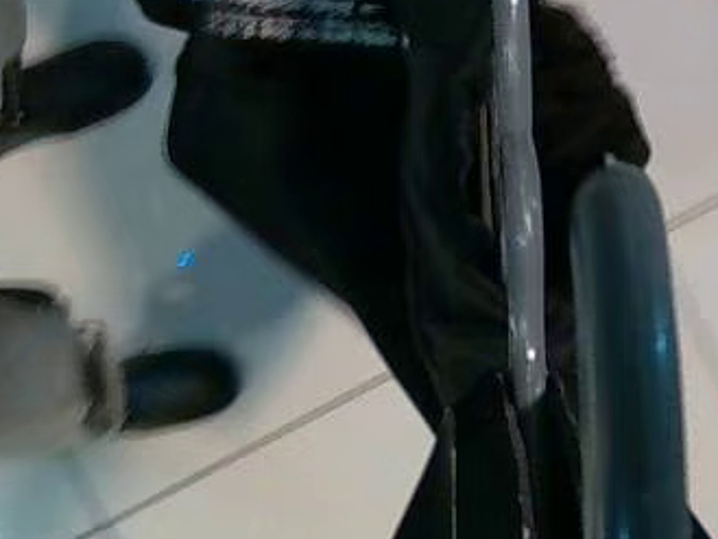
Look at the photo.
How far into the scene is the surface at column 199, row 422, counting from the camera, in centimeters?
About 73.5 cm
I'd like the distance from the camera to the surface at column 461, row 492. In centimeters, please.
About 8.0 cm
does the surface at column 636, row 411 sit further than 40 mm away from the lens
Yep
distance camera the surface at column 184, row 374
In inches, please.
About 28.1 in
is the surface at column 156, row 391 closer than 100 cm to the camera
Yep
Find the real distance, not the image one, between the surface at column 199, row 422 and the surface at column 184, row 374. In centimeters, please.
About 4.8 cm
